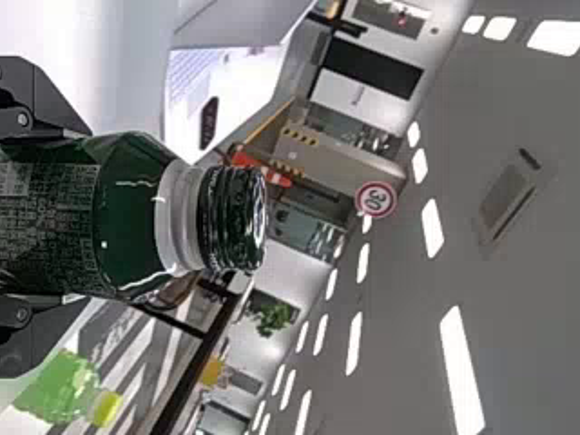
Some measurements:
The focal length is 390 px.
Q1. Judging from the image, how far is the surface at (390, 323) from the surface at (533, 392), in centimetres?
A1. Estimated: 285.1 centimetres.

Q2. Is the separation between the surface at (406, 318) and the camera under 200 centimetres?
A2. No.

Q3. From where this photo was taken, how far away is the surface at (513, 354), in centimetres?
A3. 278.0 centimetres, roughly.

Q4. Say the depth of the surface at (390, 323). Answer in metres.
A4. Approximately 5.303 metres.

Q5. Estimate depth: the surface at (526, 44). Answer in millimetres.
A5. It's about 5006 millimetres away.

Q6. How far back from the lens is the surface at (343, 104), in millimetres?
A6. About 10347 millimetres.

